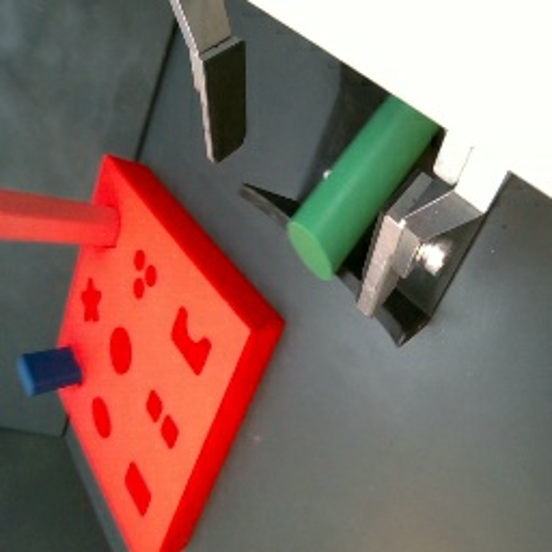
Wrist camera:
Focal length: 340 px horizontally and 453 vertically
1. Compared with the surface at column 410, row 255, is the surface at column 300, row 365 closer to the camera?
No.
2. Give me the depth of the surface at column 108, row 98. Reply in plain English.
The estimated depth of the surface at column 108, row 98 from the camera is 36.5 cm.
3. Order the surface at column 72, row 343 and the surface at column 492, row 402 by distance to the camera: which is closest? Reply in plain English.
The nearer to the camera, of the surface at column 72, row 343 and the surface at column 492, row 402, is the surface at column 492, row 402.
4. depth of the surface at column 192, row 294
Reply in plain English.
From where the picture was taken, the surface at column 192, row 294 is about 27.8 cm away.
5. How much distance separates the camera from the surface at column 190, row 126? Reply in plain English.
The camera's distance to the surface at column 190, row 126 comes out to 34.8 cm.
